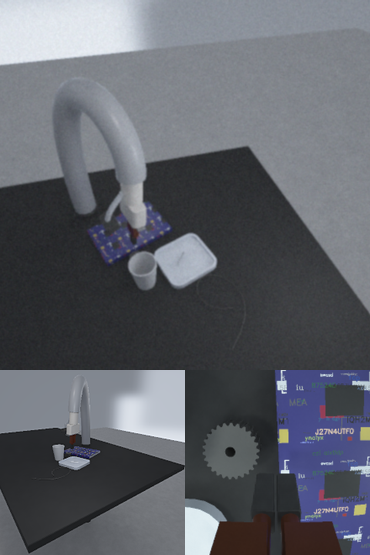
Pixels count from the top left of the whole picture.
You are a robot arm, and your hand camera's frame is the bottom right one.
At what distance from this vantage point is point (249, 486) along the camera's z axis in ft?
0.573

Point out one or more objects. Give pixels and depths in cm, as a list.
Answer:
- gear (235, 440): 14.1 cm

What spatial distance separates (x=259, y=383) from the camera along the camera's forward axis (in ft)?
0.496

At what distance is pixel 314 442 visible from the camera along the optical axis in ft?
0.491

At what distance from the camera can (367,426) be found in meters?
0.147
